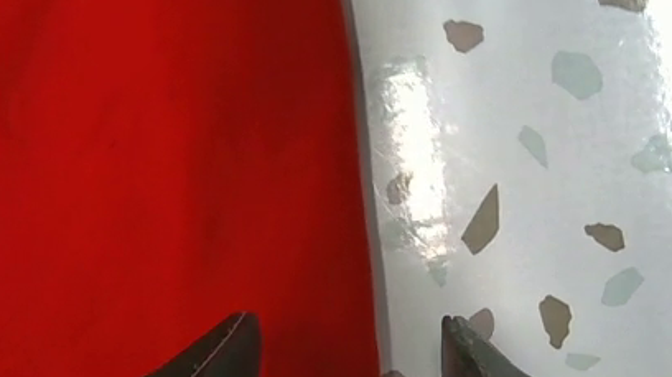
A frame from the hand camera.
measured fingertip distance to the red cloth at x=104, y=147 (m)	0.09
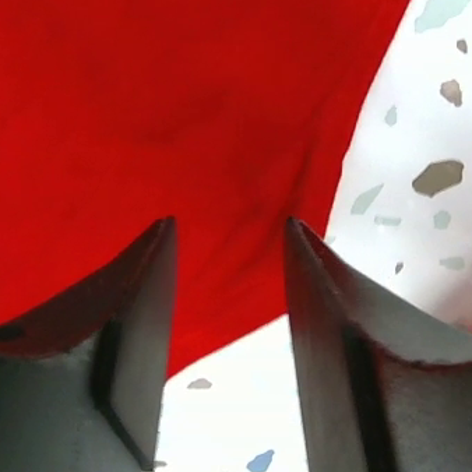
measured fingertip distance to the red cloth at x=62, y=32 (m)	0.07
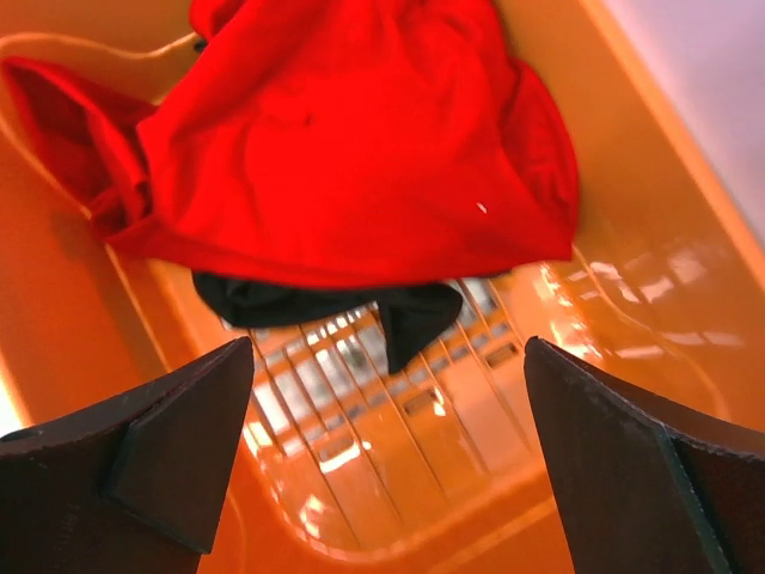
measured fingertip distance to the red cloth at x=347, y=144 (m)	0.13
